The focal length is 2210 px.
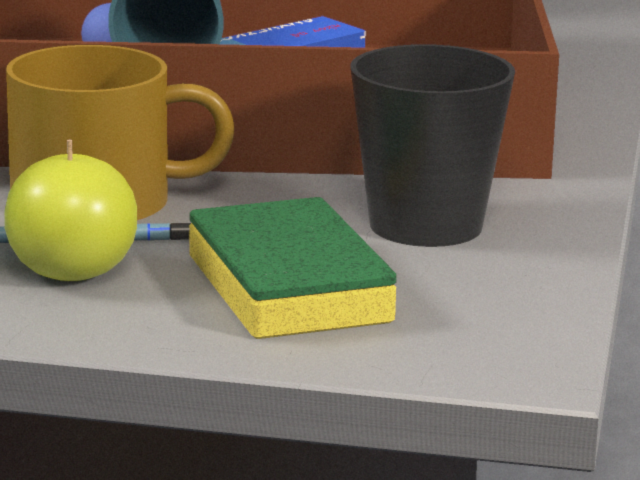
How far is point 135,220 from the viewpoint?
1111 millimetres

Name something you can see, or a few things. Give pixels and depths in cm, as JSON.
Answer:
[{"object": "mug", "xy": [106, 115], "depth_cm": 116.8}, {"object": "sponge", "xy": [292, 267], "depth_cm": 107.2}]

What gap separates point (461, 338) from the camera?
3.483 feet

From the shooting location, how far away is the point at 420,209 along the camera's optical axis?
3.810 feet

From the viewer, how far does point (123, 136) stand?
1176 mm

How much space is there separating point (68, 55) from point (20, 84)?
0.227ft

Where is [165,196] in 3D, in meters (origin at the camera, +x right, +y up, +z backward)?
(-0.086, 0.024, -1.221)

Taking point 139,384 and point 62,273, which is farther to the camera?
point 62,273

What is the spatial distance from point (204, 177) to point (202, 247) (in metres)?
0.148

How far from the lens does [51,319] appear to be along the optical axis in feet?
3.518

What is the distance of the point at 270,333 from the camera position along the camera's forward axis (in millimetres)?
1055

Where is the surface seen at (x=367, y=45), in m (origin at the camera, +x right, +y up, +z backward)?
(0.033, 0.133, -1.509)

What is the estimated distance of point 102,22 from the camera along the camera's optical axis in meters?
1.435

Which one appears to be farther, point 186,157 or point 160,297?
point 186,157

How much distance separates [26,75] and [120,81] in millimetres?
54

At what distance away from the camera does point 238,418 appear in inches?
40.19

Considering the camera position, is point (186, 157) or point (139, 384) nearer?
point (139, 384)

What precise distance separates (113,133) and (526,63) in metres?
0.243
